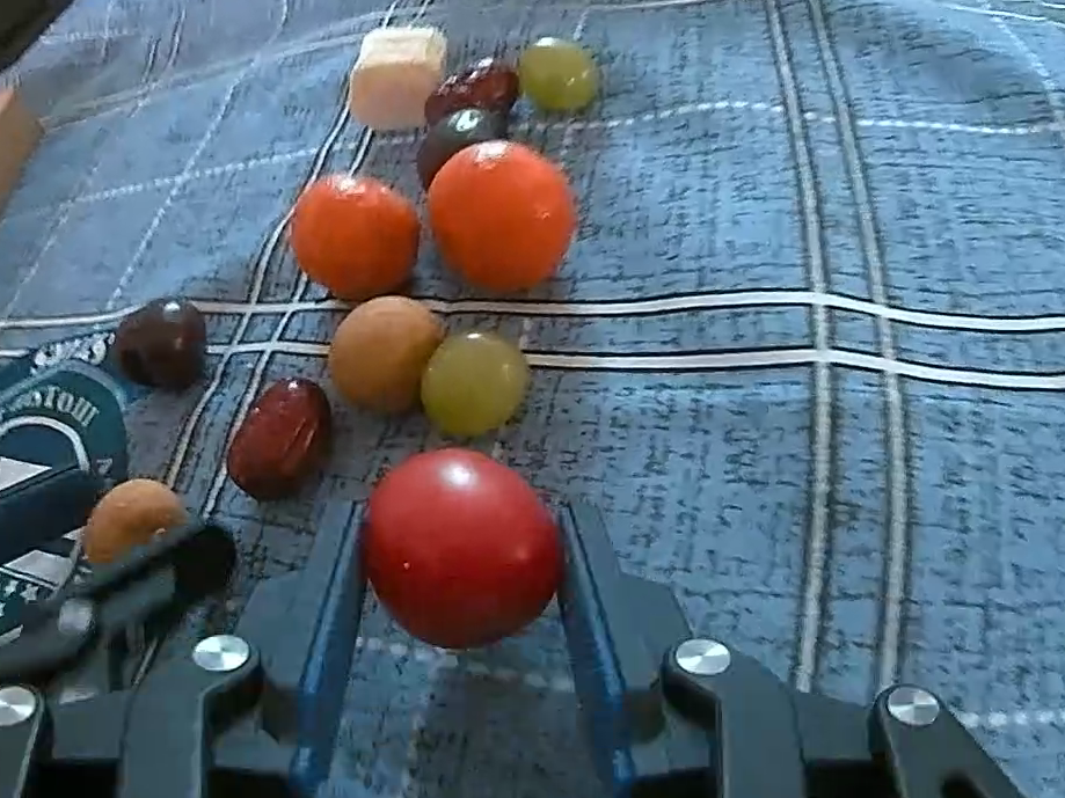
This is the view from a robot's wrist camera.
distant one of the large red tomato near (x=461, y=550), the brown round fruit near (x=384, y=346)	brown round fruit
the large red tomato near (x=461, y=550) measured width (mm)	31
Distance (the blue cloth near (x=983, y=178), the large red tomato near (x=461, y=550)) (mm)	161
